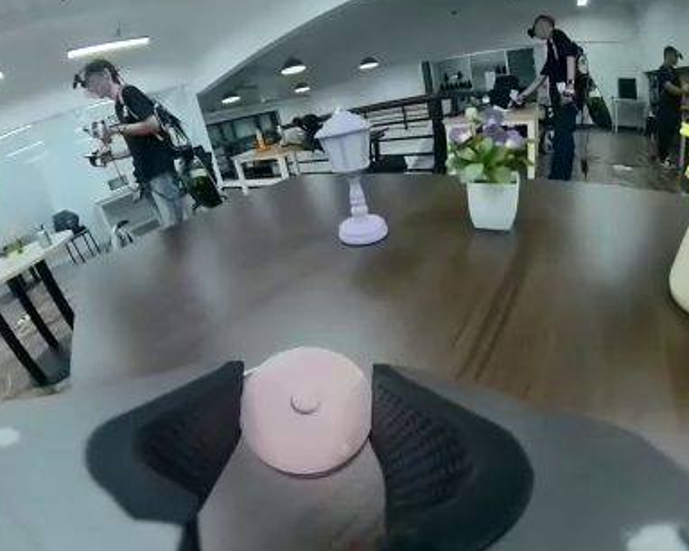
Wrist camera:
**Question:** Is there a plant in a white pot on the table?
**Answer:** Yes, there is.

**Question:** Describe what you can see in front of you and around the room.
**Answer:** A black gripper is holding a round pink object with a small knob-like circle on it, over a dark wooden table with other items standing on it. Behind the table is a bright open room with other tables, ceiling lights and people wearing dark clothes and gear.

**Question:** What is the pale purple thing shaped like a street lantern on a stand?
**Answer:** A small decorative lamp

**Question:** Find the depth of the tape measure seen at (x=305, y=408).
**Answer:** about 9.4 cm

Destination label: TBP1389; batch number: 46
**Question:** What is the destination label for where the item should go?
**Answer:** TBP1389

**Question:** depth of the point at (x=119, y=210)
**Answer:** about 332.4 cm

